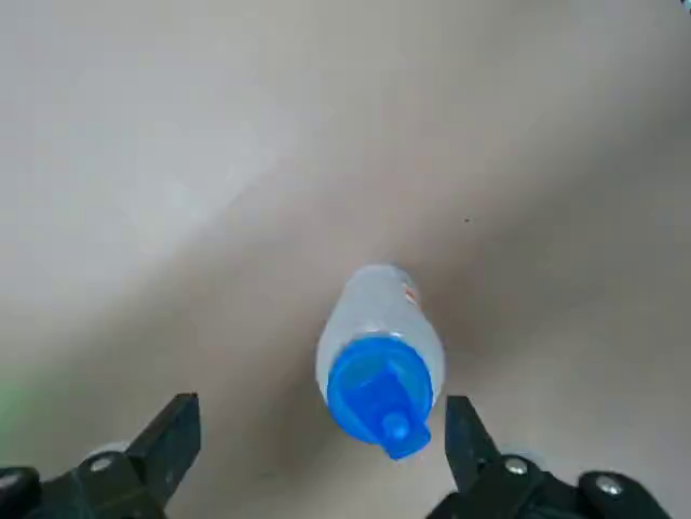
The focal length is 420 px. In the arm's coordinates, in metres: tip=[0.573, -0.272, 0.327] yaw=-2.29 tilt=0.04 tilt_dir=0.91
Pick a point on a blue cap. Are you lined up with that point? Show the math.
Blue cap: at (380, 397)
Going straight down, the gripper lands at: (346, 311)
Gap right in the picture: about 0.022 m
Gap up in the picture: about -0.026 m
Picture right, in the arm's axes = (cos(yaw), sin(yaw)) = (cos(-2.29), sin(-2.29)) = (-0.659, -0.752)
Picture up, in the arm's axes = (-sin(yaw), cos(yaw)) = (0.752, -0.659)
Move = gap right * picture right + gap up * picture up = 0.022 * (-0.659, -0.752) + (-0.026) * (0.752, -0.659) = (-0.034, 0.001) m
New position = tip + move = (0.573, -0.272) + (-0.034, 0.001) = (0.539, -0.271) m
Length of the move = sqrt((-0.034)^2 + 0.001^2) = 0.034 m
Lined up (within 0.02 m)? 0.034 >= 0.02, so no
